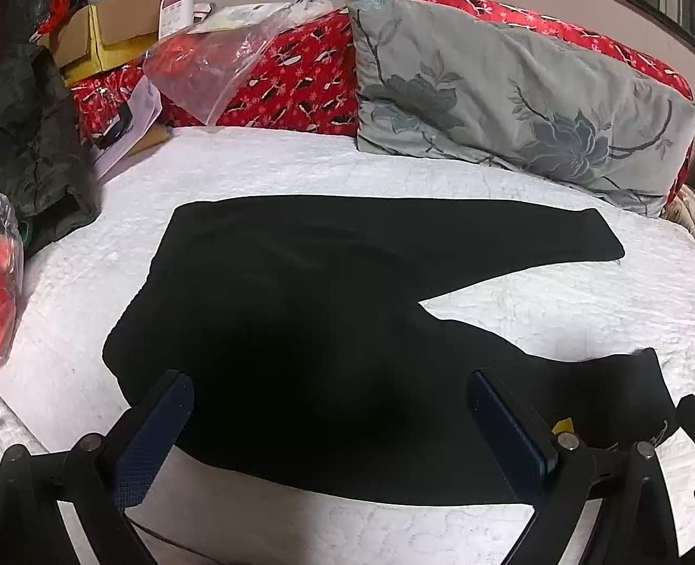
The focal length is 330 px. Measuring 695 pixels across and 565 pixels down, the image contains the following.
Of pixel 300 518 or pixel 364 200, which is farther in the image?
pixel 364 200

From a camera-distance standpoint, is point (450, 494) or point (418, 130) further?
point (418, 130)

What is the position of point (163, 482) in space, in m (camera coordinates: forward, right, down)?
(0.167, -0.125, 0.140)

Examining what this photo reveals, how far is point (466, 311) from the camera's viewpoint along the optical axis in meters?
0.265

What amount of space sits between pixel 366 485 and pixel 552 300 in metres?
0.241

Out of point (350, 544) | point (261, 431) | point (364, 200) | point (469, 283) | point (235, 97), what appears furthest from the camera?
point (235, 97)

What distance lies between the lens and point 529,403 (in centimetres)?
20.4

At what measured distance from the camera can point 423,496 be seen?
0.555 ft

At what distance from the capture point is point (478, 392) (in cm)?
10.0

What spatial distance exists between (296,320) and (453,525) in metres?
0.187

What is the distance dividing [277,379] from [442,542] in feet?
0.527

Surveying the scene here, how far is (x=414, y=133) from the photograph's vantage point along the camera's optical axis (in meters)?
0.473

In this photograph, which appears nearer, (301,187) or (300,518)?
(300,518)

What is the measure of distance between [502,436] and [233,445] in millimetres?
169

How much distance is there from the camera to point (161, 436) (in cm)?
7.5

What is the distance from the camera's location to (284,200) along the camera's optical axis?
34.3cm

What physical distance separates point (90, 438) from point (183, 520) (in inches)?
6.08

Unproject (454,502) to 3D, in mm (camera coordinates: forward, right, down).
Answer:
(166, 70, 140)

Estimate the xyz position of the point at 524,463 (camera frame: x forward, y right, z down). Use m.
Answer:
(0.065, 0.046, 0.046)

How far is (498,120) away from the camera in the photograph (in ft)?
1.349

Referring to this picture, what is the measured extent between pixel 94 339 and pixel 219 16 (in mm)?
717

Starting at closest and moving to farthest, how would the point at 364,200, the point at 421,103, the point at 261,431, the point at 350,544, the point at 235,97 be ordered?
the point at 350,544, the point at 261,431, the point at 364,200, the point at 421,103, the point at 235,97

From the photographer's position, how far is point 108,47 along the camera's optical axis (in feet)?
1.589
